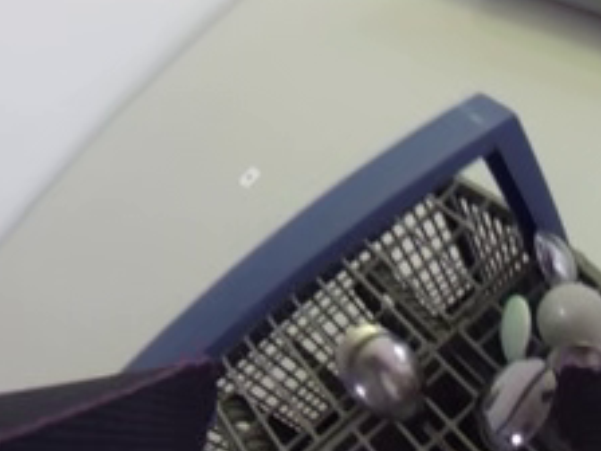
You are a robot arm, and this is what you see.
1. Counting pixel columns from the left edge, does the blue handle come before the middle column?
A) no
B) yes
A) no
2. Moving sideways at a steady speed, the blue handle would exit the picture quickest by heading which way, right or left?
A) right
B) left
A) right
